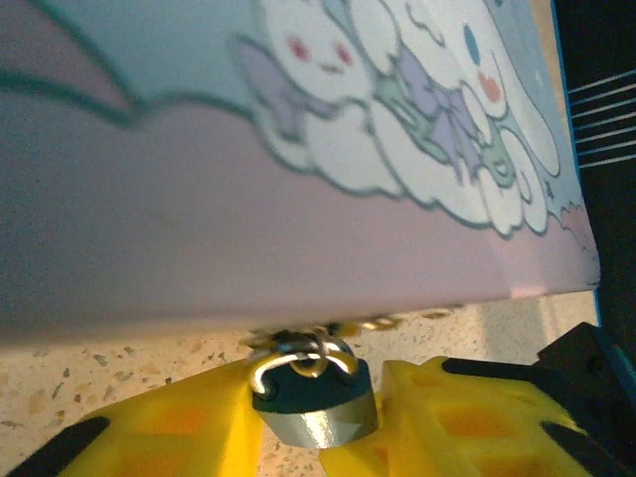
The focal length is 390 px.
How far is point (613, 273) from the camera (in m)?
0.538
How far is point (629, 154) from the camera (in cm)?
51.9
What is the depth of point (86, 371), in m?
0.096
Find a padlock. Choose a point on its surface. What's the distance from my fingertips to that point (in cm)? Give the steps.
Where the fingertips would meet: pixel (323, 380), depth ≈ 9.3 cm
Padlock: pixel (325, 411), depth ≈ 7.6 cm
Forward = object depth - fingertip depth = 7.6 - 9.3 = -1.7 cm
Right of the fingertips ≈ 0.0 cm
Down from the fingertips ≈ 0.0 cm
Distance = √(forward² + right² + down²) = √((-1.7)² + 0.0² + 0.0²) = 1.7 cm
